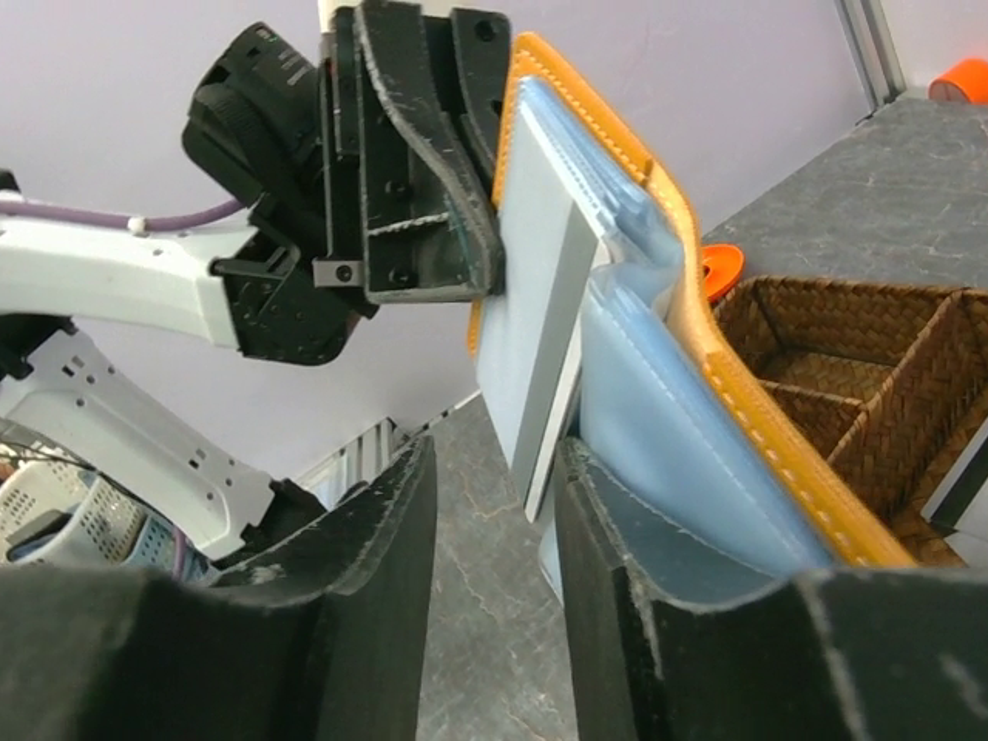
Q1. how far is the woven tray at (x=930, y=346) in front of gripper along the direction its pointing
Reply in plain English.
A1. The approach-axis offset between the TCP and the woven tray is 6.4 inches.

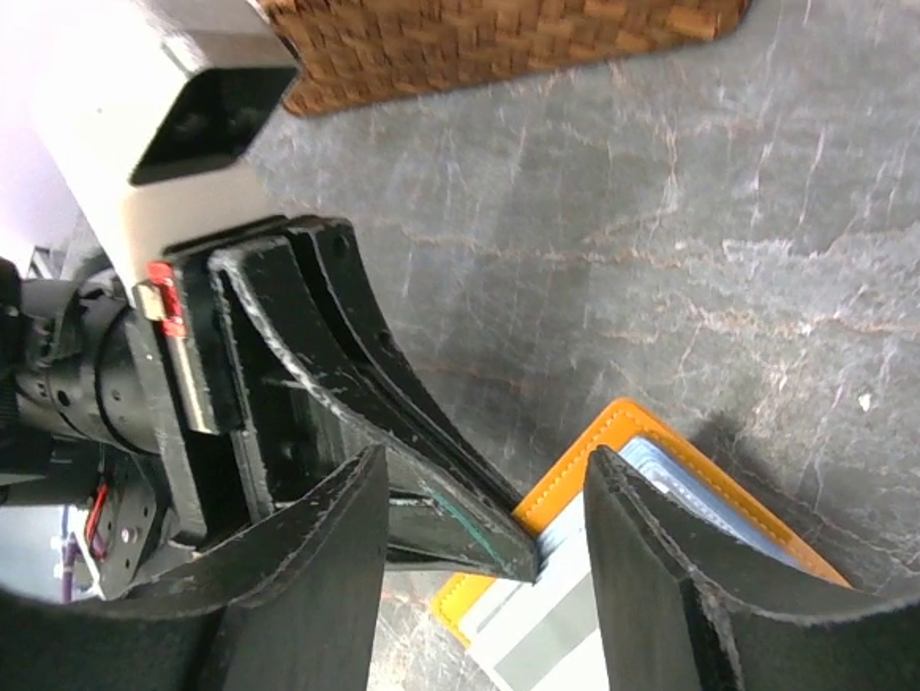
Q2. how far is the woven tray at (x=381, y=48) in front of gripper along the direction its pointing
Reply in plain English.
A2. The approach-axis offset between the TCP and the woven tray is 7.2 inches.

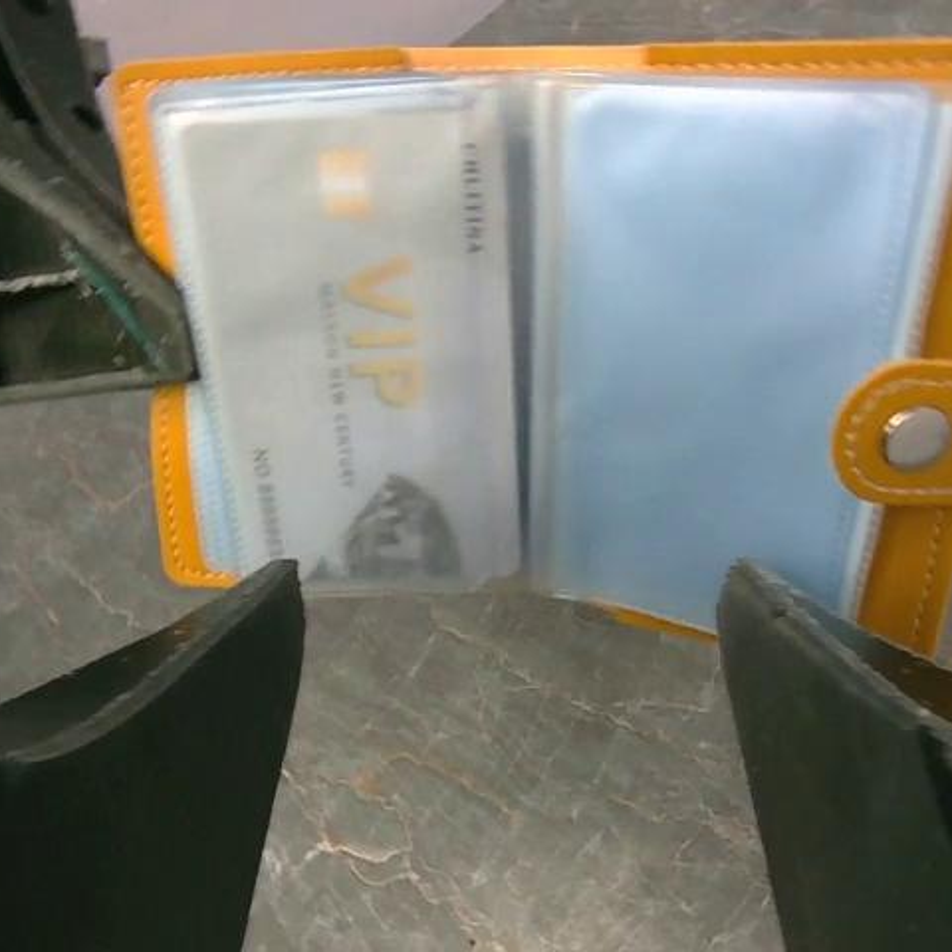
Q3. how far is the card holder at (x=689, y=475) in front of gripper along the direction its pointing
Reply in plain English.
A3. The approach-axis offset between the TCP and the card holder at (x=689, y=475) is 0.4 inches.

